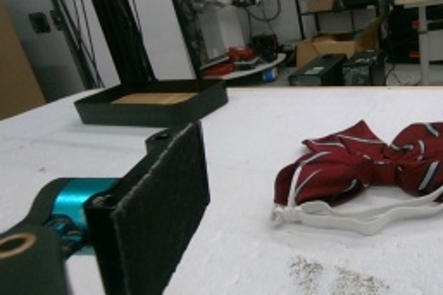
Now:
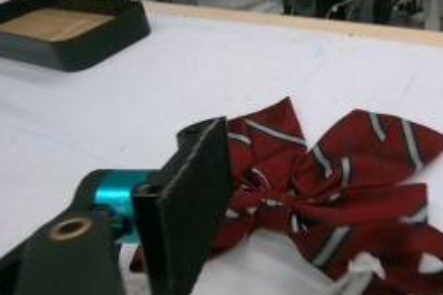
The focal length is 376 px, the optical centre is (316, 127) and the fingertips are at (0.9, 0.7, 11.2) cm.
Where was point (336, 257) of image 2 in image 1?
[434, 179]
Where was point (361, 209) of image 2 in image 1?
[441, 156]
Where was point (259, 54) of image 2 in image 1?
[324, 104]
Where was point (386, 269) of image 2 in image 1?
out of view
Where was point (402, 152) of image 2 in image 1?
out of view
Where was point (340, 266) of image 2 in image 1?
[437, 184]
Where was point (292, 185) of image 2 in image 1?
[387, 158]
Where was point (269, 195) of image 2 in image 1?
[378, 160]
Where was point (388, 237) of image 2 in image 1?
out of view
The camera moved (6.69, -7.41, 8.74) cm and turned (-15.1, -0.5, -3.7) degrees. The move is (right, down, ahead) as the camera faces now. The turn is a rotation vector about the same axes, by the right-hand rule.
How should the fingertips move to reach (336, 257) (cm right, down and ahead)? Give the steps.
In image 1: (434, 179)
Lens distortion: small
With the camera's turn undone = (434, 179) rotated by (15.1, 0.5, 3.7) degrees = (437, 87)
Parallax in y = 87 - 257 = -170 px
Pixels from centre = 87 - 127 = -40 px
Depth = (focal length * move down - pixels from centre * move ahead) / parallax = (376 * (-7.41) - (-40) * 8.74) / (-170) = (-2786.16 - (-349.6)) / (-170) = -2436.56 / (-170) = 14.3 cm
Right of the camera = (x - centre x) * depth / focal length = (336 - 316) * 14.3 / 376 = 0.8 cm
Down from the camera = (y - centre y) * depth / focal length = (257 - 127) * 14.3 / 376 = 4.9 cm
From the fingertips = (right, down, depth) - fingertips = (0.8, 4.9, 14.3) - (0.9, 0.7, 11.2) = (-0.1, 4.2, 3.1) cm
Between the fingers? no
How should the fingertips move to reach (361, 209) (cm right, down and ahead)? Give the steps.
In image 1: (441, 156)
Lens distortion: small
With the camera's turn undone = (441, 156) rotated by (15.1, 0.5, 3.7) degrees = (447, 64)
Parallax in y = 64 - 209 = -145 px
Pixels from centre = 64 - 127 = -63 px
Depth = (focal length * move down - pixels from centre * move ahead) / parallax = (376 * (-7.41) - (-63) * 8.74) / (-145) = (-2786.16 - (-550.62)) / (-145) = -2235.54 / (-145) = 15.4 cm
Right of the camera = (x - centre x) * depth / focal length = (361 - 316) * 15.4 / 376 = 1.8 cm
Down from the camera = (y - centre y) * depth / focal length = (209 - 127) * 15.4 / 376 = 3.4 cm
From the fingertips = (right, down, depth) - fingertips = (1.8, 3.4, 15.4) - (0.9, 0.7, 11.2) = (0.9, 2.7, 4.2) cm
Between the fingers? no
